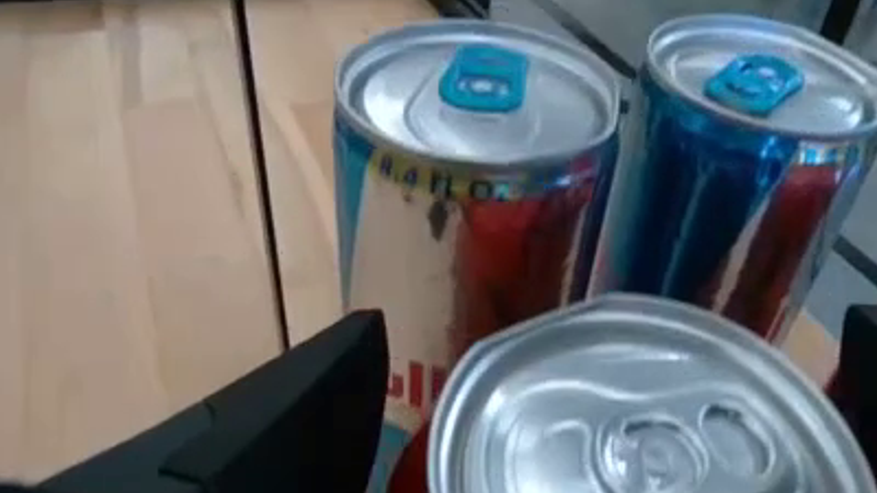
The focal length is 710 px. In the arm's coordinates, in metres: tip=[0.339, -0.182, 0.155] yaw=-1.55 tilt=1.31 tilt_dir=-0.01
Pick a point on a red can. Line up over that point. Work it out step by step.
Red can: pixel (632, 469)
Going straight down, the gripper lands at: (607, 348)
Offset right in the picture ≈ -0.001 m
Offset up in the picture ≈ -0.028 m
Picture right, in the arm's axes = (cos(yaw), sin(yaw)) = (cos(-1.55), sin(-1.55)) = (0.021, -1.000)
Picture up, in the arm's axes = (-sin(yaw), cos(yaw)) = (1.000, 0.021)
Move = offset right × picture right + offset up × picture up = -0.001 × (0.021, -1.000) + (-0.028) × (1.000, 0.021) = (-0.028, 0.000) m
Target = tip + move = (0.339, -0.182) + (-0.028, 0.000) = (0.311, -0.182) m
Length of the move = √((-0.028)² + 0.000²) = 0.028 m
Lined up before the move (within 0.02 m)? 0.028 ≥ 0.02, so no
